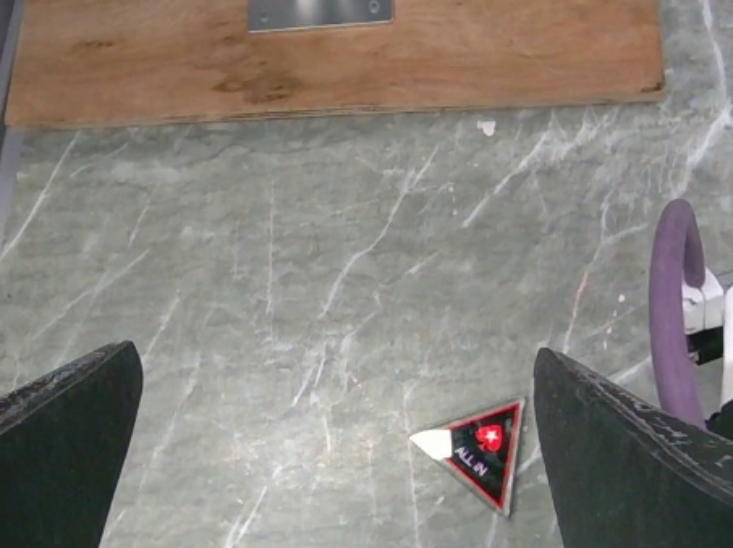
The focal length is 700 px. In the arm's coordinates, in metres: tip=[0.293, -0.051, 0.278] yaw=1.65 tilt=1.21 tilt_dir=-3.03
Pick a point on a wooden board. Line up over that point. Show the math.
Wooden board: at (523, 29)
Going straight down, the gripper lands at: (395, 456)
Gap right in the picture ≈ 0.086 m
Gap up in the picture ≈ 0.266 m
Picture right, in the arm's axes = (cos(yaw), sin(yaw)) = (cos(1.65), sin(1.65)) = (-0.079, 0.997)
Picture up, in the arm's axes = (-sin(yaw), cos(yaw)) = (-0.997, -0.079)
Move = gap right × picture right + gap up × picture up = 0.086 × (-0.079, 0.997) + 0.266 × (-0.997, -0.079) = (-0.272, 0.065) m
Target = tip + move = (0.293, -0.051) + (-0.272, 0.065) = (0.021, 0.014) m
Length of the move = √((-0.272)² + 0.065²) = 0.280 m
Lined up before the move (within 0.02 m)? 0.280 ≥ 0.02, so no
